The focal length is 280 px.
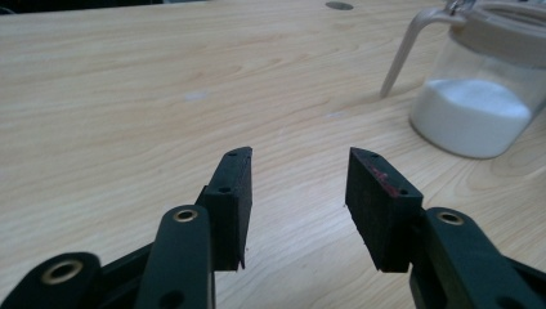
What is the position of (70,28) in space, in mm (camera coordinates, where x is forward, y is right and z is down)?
(341, -250, -155)

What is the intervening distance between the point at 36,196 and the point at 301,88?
222mm

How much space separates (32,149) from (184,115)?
4.17 inches

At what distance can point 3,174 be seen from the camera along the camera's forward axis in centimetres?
17.6

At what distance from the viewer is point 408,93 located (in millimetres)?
284

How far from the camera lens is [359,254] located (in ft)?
0.500

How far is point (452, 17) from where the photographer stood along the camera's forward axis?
18.0cm

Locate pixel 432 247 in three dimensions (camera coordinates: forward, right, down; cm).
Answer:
(6.3, 3.6, 2.1)

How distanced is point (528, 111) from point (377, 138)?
98 millimetres

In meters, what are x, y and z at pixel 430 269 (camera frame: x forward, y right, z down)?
(0.066, 0.037, 0.027)

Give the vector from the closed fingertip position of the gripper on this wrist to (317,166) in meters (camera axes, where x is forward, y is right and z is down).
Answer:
(0.086, 0.022, 0.001)

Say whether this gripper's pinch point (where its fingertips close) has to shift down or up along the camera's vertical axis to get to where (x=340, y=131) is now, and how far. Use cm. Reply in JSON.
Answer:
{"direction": "up", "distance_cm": 2.6}

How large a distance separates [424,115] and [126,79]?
269 mm

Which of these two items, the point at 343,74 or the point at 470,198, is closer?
the point at 470,198

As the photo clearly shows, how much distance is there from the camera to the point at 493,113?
0.191 meters

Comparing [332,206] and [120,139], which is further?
[120,139]

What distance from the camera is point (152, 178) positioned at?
18.2 cm

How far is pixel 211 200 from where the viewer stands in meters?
0.073

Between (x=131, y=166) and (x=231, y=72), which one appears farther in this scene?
(x=231, y=72)

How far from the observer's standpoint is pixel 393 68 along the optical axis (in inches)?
8.70

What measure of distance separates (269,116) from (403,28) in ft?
1.042

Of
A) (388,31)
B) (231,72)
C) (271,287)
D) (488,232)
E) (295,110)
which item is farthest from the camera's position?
(388,31)

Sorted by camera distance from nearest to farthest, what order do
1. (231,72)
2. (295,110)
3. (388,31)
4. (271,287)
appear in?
(271,287)
(295,110)
(231,72)
(388,31)

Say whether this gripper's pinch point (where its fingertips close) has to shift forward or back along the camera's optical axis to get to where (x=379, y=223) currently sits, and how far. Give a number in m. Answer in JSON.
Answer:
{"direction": "back", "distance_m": 0.035}

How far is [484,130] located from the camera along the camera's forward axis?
0.654 ft

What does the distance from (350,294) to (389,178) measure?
84 mm

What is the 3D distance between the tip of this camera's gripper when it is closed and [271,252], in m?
0.059
